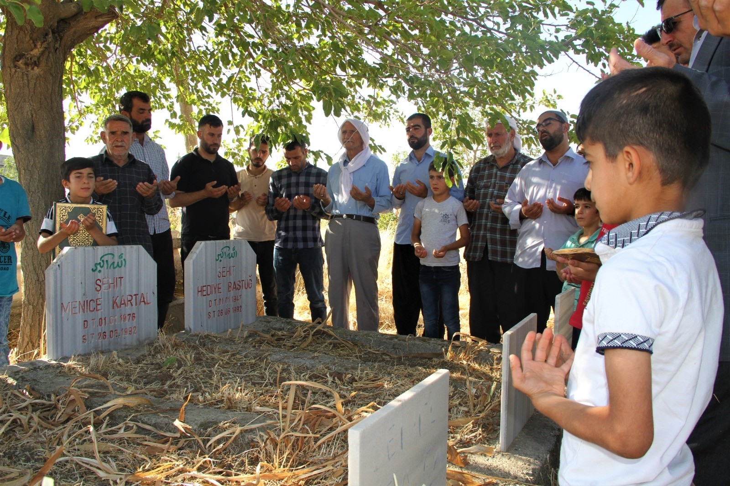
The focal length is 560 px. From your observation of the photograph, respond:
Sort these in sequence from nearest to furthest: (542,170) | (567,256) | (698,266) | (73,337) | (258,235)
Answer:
(698,266) → (567,256) → (73,337) → (542,170) → (258,235)

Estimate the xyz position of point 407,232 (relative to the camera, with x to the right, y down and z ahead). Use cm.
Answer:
(40, -10, 536)

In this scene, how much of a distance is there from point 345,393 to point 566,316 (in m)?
1.20

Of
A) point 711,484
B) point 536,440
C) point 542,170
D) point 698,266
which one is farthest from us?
point 542,170

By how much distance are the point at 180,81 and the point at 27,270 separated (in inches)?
99.6

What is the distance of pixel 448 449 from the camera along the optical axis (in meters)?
2.19

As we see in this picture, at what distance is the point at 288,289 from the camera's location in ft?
18.1

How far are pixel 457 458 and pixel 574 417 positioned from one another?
45.8 inches

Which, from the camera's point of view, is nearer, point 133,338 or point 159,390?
point 159,390

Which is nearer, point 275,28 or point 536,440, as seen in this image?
point 536,440

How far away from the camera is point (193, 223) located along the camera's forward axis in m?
5.38

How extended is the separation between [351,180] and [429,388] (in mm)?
4079

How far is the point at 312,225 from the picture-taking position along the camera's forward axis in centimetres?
545

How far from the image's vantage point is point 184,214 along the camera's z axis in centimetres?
549

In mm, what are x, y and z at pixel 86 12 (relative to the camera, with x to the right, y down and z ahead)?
(-2354, -1949, 4730)

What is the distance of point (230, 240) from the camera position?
15.5ft

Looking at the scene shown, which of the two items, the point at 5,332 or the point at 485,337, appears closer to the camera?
the point at 5,332

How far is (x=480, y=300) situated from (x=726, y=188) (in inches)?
134

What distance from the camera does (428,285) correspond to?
197 inches

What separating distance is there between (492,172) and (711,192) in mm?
3429

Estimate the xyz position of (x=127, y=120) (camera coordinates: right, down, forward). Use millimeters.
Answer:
(-1939, -1002, 4562)

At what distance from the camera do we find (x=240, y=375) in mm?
3254

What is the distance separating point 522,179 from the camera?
4609mm
